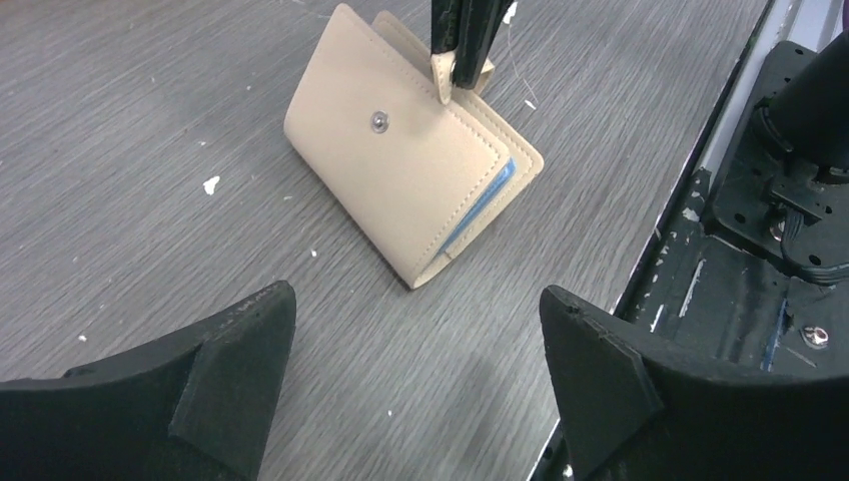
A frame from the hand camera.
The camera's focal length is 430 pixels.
> Numbering them 1 and 2 from the right in this photo, which gets number 1, the black base rail at pixel (745, 252) or the blue credit card at pixel (480, 205)?
the black base rail
> Reading the image from right to left, which do you come to first, the black base rail at pixel (745, 252) or the blue credit card at pixel (480, 205)?
the black base rail
